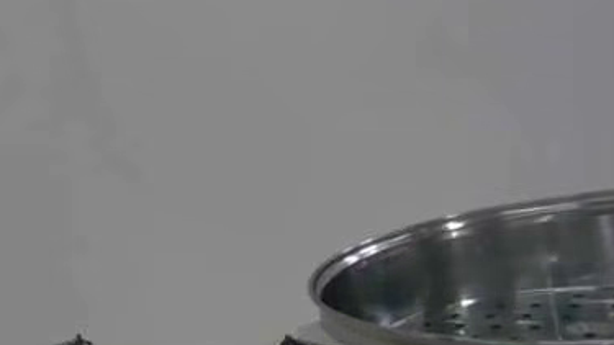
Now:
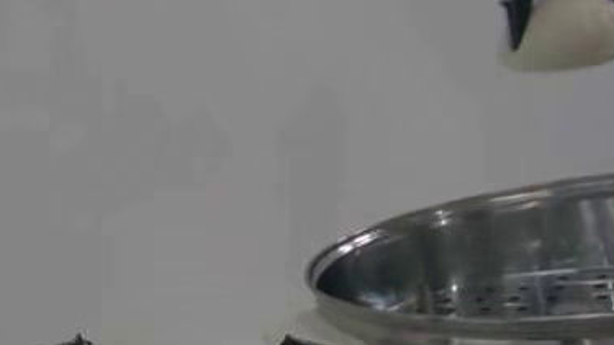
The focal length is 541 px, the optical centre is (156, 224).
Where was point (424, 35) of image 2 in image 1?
[439, 40]
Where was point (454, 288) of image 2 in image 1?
[463, 303]
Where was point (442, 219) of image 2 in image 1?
[453, 231]
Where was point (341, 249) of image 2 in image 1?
[346, 260]
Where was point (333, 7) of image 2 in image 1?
[345, 9]
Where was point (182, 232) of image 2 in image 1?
[185, 237]
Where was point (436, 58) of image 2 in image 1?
[450, 64]
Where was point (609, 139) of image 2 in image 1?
out of view
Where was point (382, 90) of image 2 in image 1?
[393, 96]
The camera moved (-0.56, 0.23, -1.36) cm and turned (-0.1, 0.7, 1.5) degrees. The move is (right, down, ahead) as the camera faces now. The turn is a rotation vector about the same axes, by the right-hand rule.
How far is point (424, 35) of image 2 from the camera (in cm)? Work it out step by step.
Same point in image 1: (439, 40)
Lens distortion: small
Without the rotation = (439, 40) rotated by (0.1, -0.7, -1.5) degrees = (426, 33)
Disparity in x = 426 - 424 = 2 px, too small to triangulate
Estimated depth ≈ 65.4 cm
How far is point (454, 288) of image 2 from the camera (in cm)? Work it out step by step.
Same point in image 1: (463, 303)
Lens distortion: small
Without the rotation = (463, 303) rotated by (0.1, -0.7, -1.5) degrees = (456, 294)
Disparity in y = 294 - 288 = 6 px, too small to triangulate
Estimated depth ≈ 43.6 cm
